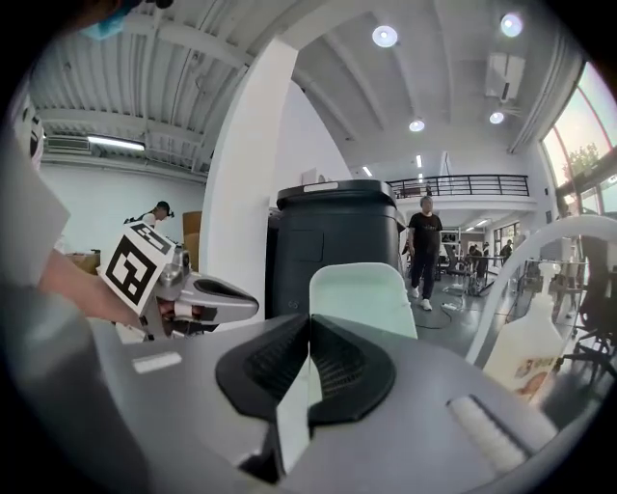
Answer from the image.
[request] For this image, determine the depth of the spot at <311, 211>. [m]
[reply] 0.573
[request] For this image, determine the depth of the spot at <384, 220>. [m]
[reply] 0.482
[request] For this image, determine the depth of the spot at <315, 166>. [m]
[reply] 2.175
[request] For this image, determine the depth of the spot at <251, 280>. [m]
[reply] 0.563
